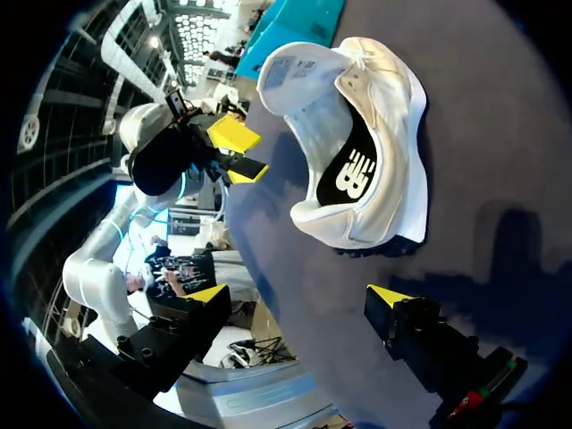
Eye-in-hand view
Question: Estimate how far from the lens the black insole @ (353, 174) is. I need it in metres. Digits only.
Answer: 0.161

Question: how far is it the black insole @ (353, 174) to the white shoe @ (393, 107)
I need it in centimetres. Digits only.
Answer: 7.1

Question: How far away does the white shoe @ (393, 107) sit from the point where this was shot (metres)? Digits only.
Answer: 0.116

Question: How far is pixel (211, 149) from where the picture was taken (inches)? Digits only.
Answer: 7.2

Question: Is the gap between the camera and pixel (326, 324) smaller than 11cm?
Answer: No.

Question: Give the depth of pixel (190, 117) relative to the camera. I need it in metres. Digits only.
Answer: 0.150

